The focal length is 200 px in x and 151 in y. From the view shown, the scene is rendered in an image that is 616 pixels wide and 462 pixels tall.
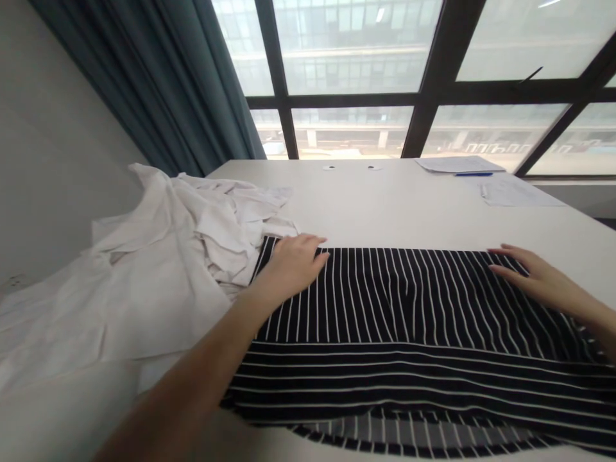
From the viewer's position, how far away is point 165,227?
1.553ft

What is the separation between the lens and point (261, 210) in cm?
52.2

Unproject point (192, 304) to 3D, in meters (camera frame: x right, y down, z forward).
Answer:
(-0.174, 0.149, 0.328)

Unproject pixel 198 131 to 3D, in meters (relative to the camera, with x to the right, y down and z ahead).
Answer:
(-0.583, -0.714, 1.155)

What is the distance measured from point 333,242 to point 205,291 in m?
0.260

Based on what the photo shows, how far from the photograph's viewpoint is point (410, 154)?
124.8 centimetres

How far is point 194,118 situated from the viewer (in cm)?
110.8

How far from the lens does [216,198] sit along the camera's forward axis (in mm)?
500

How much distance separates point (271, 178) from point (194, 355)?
2.536 ft

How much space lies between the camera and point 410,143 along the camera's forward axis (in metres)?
1.184

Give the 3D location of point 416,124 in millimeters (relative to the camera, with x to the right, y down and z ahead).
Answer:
(637, -827, 1104)

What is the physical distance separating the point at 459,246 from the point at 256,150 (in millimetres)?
1247

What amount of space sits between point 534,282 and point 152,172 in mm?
775

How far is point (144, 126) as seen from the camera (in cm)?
111.2

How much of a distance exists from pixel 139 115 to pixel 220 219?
3.875 feet

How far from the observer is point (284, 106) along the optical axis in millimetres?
1160

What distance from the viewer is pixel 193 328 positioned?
11.90 inches
